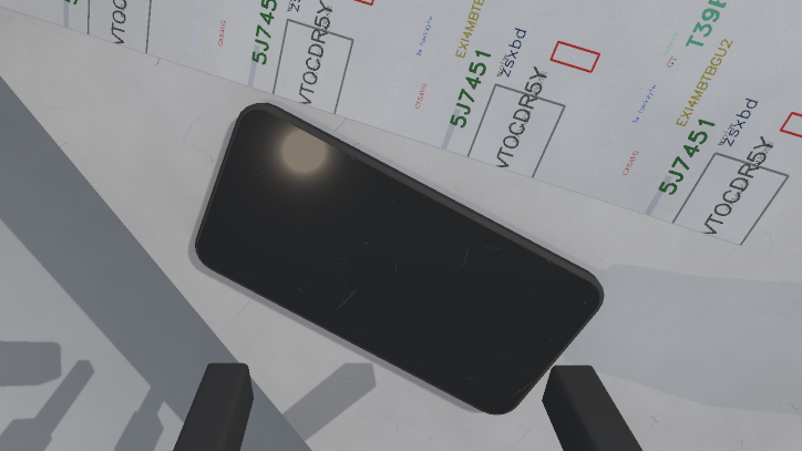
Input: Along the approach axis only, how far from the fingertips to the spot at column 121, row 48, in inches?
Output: 4.0 inches
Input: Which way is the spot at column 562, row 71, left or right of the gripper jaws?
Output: Right
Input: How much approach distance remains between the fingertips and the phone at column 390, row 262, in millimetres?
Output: 63 millimetres
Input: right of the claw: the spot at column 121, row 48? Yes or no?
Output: No
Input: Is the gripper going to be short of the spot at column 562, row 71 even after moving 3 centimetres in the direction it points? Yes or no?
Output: Yes
